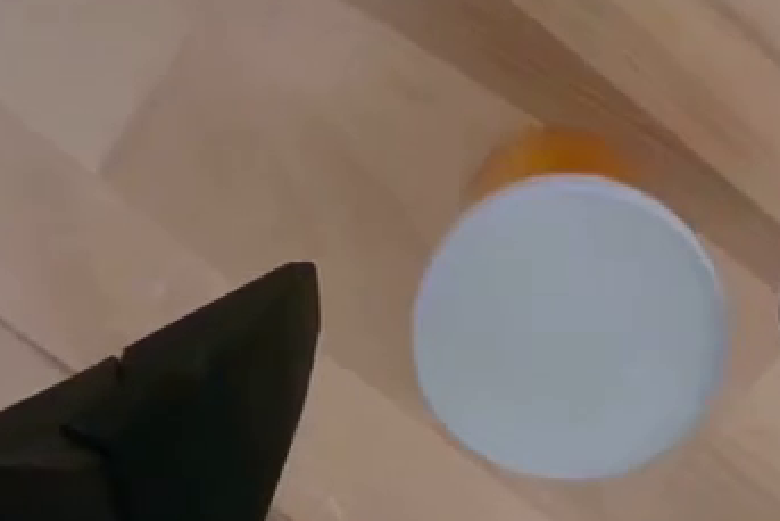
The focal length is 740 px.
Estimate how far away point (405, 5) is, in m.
0.161
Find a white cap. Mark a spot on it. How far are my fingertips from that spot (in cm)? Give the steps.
Where the fingertips would meet: at (561, 288), depth ≈ 10.9 cm
White cap: at (569, 306), depth ≈ 10.3 cm
Forward = object depth − fingertip depth = 10.3 − 10.9 = -0.6 cm
Right of the fingertips ≈ 0.1 cm
Down from the fingertips ≈ 0.1 cm
Total distance = √(forward² + right² + down²) = √((-0.6)² + 0.1² + 0.1²) = 0.6 cm
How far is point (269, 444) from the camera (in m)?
0.088
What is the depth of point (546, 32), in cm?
16.0
